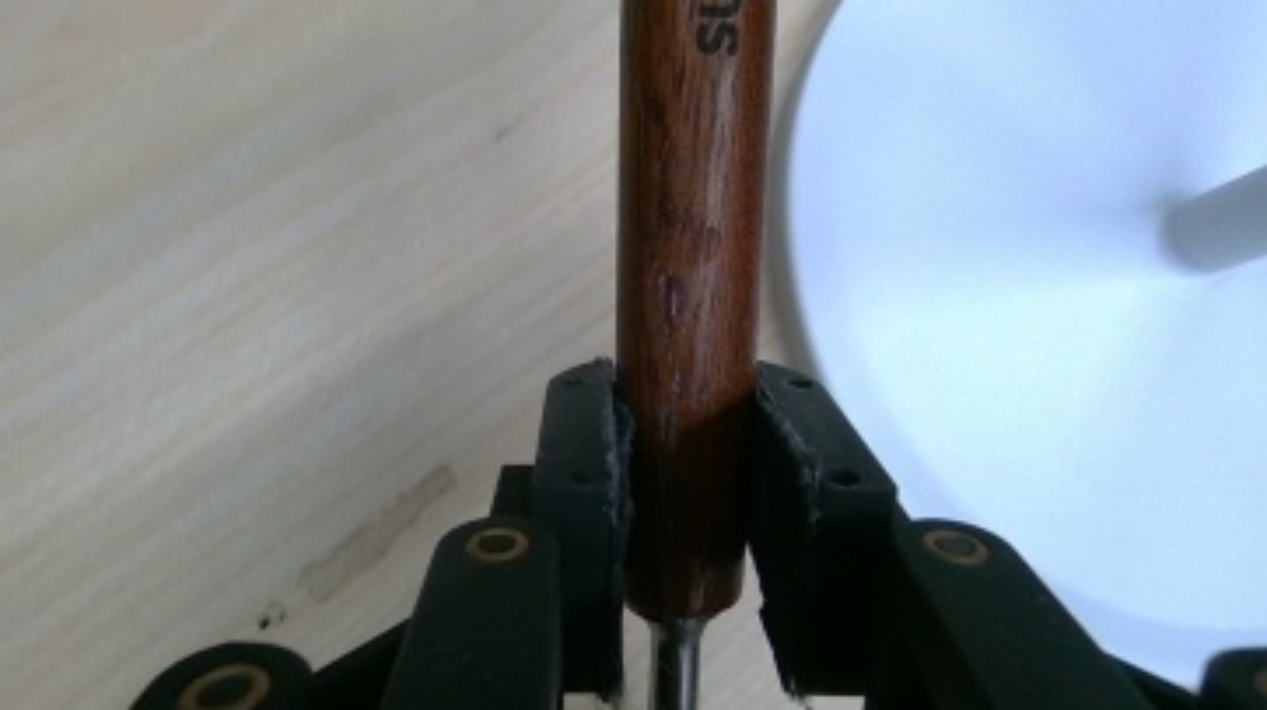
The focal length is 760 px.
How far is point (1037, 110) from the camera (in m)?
0.183
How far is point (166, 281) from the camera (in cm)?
16.2
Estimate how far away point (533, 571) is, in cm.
6.7
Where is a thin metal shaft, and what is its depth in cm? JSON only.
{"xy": [677, 634], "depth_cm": 9.4}
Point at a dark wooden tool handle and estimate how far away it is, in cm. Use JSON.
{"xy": [698, 1], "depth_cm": 7.9}
